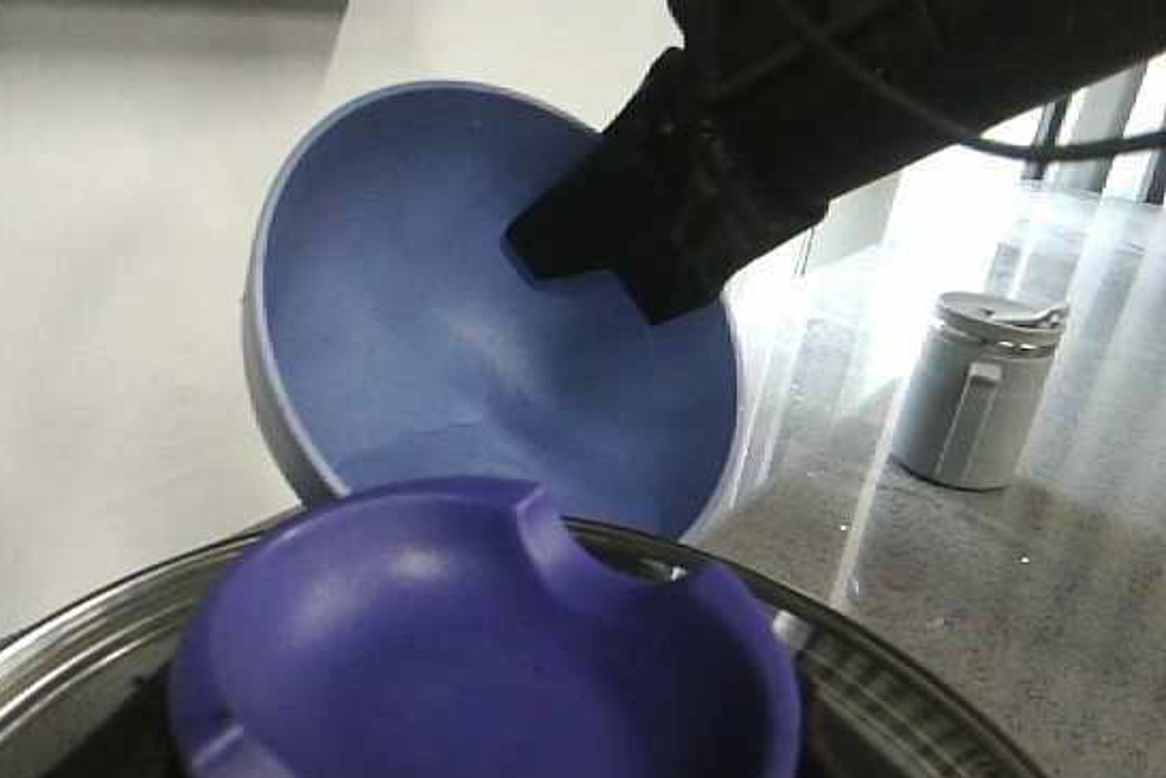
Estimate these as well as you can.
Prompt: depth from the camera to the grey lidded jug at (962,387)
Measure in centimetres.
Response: roughly 72.4 cm

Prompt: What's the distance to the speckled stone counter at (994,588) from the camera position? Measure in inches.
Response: roughly 25.0 in

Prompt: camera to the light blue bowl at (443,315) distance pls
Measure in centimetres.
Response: roughly 34.0 cm

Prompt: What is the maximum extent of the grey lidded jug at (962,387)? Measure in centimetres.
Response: roughly 14.3 cm

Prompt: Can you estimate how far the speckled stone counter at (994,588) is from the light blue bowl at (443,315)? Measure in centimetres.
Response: roughly 45.5 cm

